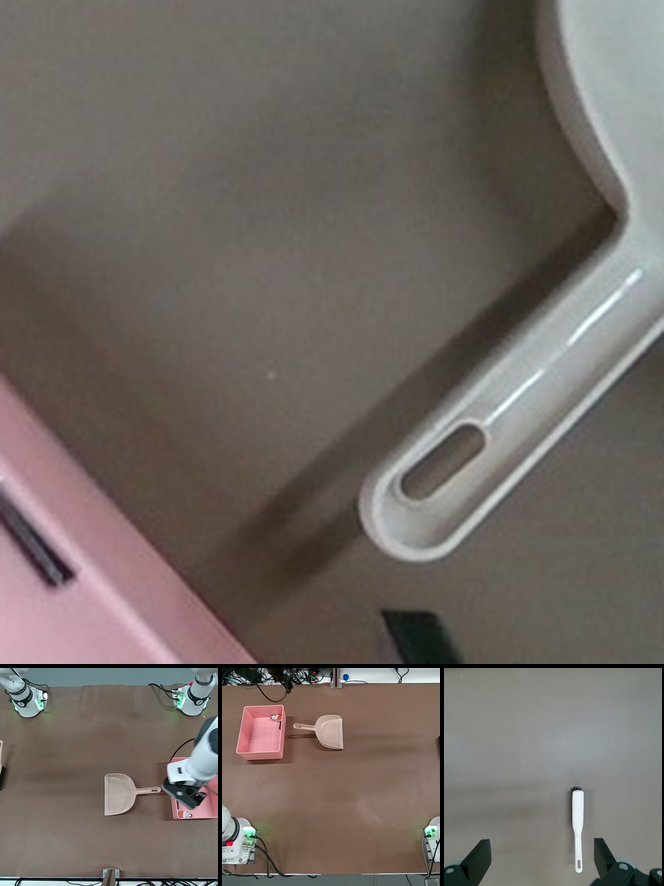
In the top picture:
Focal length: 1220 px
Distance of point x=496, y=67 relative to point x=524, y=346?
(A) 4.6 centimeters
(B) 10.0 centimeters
B
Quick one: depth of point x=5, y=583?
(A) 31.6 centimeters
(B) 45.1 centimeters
B
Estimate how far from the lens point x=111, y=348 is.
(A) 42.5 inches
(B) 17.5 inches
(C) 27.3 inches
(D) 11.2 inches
B
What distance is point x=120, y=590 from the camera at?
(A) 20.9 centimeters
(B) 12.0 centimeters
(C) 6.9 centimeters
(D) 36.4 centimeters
D
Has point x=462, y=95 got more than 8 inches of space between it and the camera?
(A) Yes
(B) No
A
